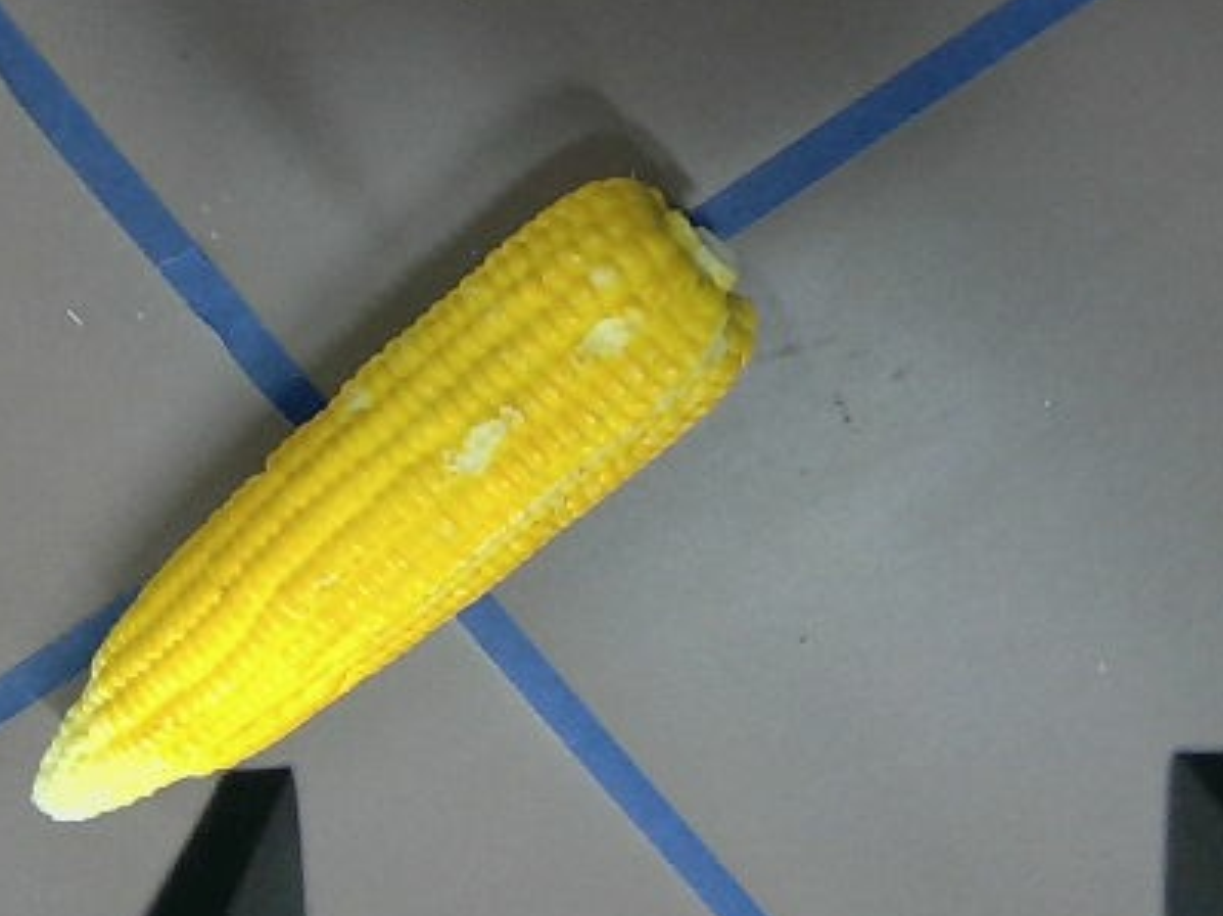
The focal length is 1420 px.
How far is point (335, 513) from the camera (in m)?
0.265
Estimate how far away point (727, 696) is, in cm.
33.4
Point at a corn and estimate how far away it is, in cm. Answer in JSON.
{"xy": [593, 338], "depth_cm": 25.6}
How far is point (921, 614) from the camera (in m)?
0.331
